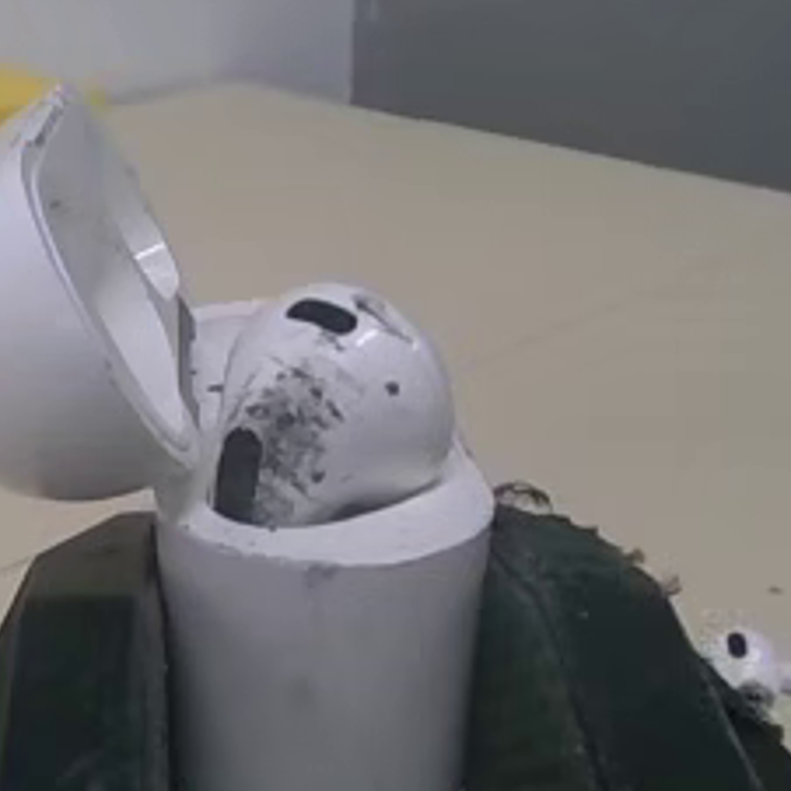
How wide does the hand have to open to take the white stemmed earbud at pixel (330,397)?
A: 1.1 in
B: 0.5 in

B: 0.5 in

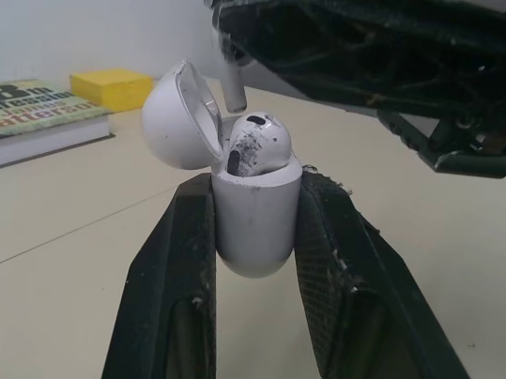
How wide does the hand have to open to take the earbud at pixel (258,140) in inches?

0.5 in.

